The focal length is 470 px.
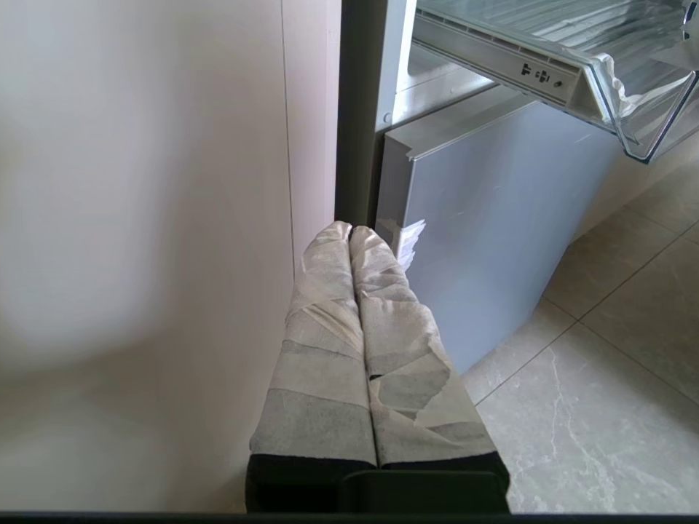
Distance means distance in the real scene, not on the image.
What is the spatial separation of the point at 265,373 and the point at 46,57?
537 millimetres

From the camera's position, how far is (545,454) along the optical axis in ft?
3.569

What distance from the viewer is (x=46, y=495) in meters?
0.570

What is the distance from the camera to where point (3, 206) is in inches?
13.13

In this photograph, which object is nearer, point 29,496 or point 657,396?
point 29,496

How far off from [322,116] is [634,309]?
1.209m

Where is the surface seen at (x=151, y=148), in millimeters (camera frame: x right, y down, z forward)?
(-166, -94, 384)

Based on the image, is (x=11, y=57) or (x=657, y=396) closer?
(x=11, y=57)

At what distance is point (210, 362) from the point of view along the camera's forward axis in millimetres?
624

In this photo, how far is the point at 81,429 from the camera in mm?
538

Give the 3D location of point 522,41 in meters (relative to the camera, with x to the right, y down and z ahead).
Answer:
(0.151, -0.196, 0.445)

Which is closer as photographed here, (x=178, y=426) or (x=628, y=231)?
(x=178, y=426)

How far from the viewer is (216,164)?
0.438 m

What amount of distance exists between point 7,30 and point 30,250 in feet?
0.554

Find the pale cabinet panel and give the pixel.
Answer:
(59, 219)

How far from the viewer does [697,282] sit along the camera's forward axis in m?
1.449

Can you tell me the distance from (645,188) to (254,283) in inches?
59.10

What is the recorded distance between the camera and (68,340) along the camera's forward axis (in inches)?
17.62
